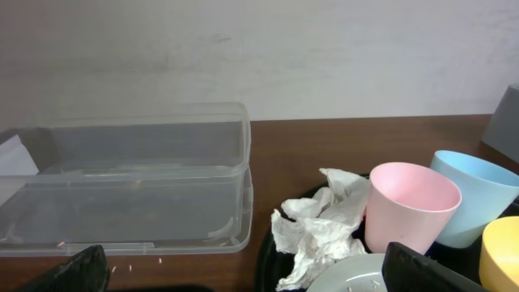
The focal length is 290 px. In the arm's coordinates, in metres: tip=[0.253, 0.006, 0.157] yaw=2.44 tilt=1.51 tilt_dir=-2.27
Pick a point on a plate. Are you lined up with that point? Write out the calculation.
Plate: pixel (353, 279)
Spot straight below the gripper: below the image
Gap right in the image: about 0.096 m
Gap up in the image: about 0.109 m
Image right, in the arm's axes = (cos(yaw), sin(yaw)) = (cos(2.44), sin(2.44)) = (-0.764, 0.645)
Image up, in the arm's axes = (-sin(yaw), cos(yaw)) = (-0.645, -0.764)
Move = gap right * image right + gap up * image up = 0.096 * (-0.764, 0.645) + 0.109 * (-0.645, -0.764) = (-0.144, -0.021) m
Target = tip + move = (0.253, 0.006) + (-0.144, -0.021) = (0.109, -0.015) m
Length of the move = sqrt((-0.144)^2 + (-0.021)^2) = 0.146 m
Lined up (within 0.02 m)? 0.146 >= 0.02, so no
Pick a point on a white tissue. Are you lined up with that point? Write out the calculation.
White tissue: pixel (314, 237)
Spot straight below the gripper: below the image
Gap right in the image: about 0.063 m
Gap up in the image: about 0.142 m
Image right, in the arm's axes = (cos(yaw), sin(yaw)) = (cos(2.44), sin(2.44)) = (-0.764, 0.645)
Image up, in the arm's axes = (-sin(yaw), cos(yaw)) = (-0.645, -0.764)
Move = gap right * image right + gap up * image up = 0.063 * (-0.764, 0.645) + 0.142 * (-0.645, -0.764) = (-0.140, -0.068) m
Target = tip + move = (0.253, 0.006) + (-0.140, -0.068) = (0.113, -0.062) m
Length of the move = sqrt((-0.140)^2 + (-0.068)^2) = 0.156 m
Lined up (within 0.02 m)? 0.156 >= 0.02, so no
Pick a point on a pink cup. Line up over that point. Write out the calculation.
Pink cup: pixel (415, 196)
Spot straight below the gripper: below the image
Gap right in the image: about 0.173 m
Gap up in the image: about 0.173 m
Image right, in the arm's axes = (cos(yaw), sin(yaw)) = (cos(2.44), sin(2.44)) = (-0.764, 0.645)
Image up, in the arm's axes = (-sin(yaw), cos(yaw)) = (-0.645, -0.764)
Move = gap right * image right + gap up * image up = 0.173 * (-0.764, 0.645) + 0.173 * (-0.645, -0.764) = (-0.244, -0.021) m
Target = tip + move = (0.253, 0.006) + (-0.244, -0.021) = (0.009, -0.015) m
Length of the move = sqrt((-0.244)^2 + (-0.021)^2) = 0.245 m
Lined up before moving (within 0.02 m)? 0.245 >= 0.02, so no
